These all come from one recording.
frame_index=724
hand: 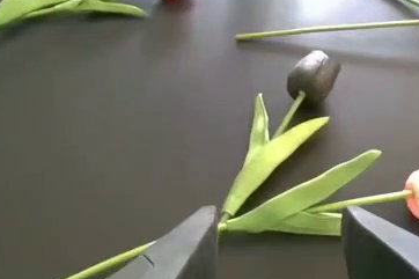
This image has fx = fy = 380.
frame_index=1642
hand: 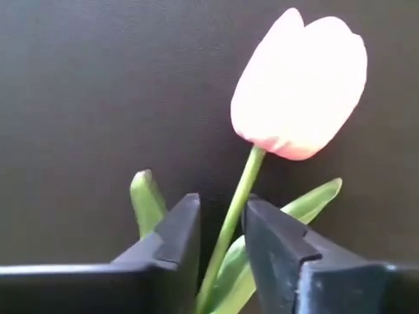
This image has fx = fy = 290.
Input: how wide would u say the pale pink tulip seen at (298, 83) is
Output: around 3.8 centimetres
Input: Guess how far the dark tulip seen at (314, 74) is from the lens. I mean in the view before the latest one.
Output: around 28.1 centimetres
